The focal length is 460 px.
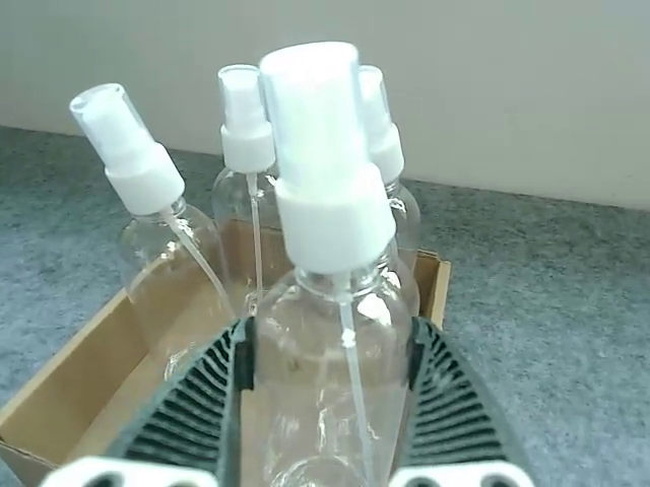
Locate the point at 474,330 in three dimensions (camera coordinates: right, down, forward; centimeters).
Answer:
(7.8, 4.9, 26.1)

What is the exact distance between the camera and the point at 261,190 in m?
0.21

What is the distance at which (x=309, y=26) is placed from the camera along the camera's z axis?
362mm

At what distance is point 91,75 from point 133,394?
35.0 centimetres

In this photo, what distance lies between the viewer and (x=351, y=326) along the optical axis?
0.11 m

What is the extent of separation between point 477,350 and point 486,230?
12.0 cm

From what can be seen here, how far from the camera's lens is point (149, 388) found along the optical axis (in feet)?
0.75

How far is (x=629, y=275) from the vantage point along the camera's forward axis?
29.8 cm

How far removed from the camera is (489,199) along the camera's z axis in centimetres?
37.7

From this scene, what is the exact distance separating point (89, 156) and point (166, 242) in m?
0.33

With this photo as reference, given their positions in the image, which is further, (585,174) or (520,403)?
(585,174)

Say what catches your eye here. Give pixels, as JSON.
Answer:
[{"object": "held bottle", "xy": [325, 407]}]

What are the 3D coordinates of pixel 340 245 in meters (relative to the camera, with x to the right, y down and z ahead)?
(0.001, 0.000, 0.093)

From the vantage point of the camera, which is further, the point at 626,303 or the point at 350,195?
the point at 626,303

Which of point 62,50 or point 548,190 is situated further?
point 62,50

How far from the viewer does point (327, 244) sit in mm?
93

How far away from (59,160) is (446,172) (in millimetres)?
364

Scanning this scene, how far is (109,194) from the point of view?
1.273 feet
